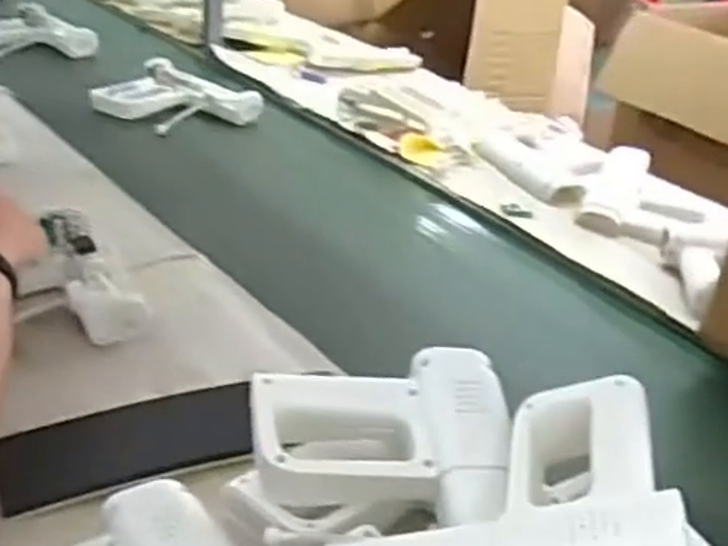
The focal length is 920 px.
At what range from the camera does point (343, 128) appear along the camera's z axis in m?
1.51

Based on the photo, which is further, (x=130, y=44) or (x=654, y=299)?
(x=130, y=44)

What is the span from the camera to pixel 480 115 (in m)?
1.56

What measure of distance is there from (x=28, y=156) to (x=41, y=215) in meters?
0.28

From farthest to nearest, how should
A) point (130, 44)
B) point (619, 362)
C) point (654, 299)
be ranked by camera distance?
1. point (130, 44)
2. point (654, 299)
3. point (619, 362)

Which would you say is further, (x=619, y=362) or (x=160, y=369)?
(x=619, y=362)

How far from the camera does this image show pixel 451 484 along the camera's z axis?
61.5cm

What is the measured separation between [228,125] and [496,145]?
0.44m

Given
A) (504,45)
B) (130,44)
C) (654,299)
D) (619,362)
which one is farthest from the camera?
(504,45)

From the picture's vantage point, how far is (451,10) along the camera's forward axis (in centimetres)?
269.2

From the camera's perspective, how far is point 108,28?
75.16 inches

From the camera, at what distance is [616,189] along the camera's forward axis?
4.395ft

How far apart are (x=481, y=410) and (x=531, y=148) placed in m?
0.87

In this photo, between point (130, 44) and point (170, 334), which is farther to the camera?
point (130, 44)

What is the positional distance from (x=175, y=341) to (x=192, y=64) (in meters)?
1.00

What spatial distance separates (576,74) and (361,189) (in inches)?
49.78

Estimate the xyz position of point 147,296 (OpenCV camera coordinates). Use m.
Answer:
(-0.215, 0.026, 0.925)

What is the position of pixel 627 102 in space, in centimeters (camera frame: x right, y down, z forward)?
(60.3, -38.6, 213.9)

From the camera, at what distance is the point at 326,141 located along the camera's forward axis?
1.49m

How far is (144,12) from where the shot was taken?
2080 millimetres

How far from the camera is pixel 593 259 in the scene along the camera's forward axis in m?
1.18

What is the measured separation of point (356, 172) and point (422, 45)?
142.9 centimetres

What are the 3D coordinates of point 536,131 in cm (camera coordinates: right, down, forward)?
(28.0, -22.6, 151.0)
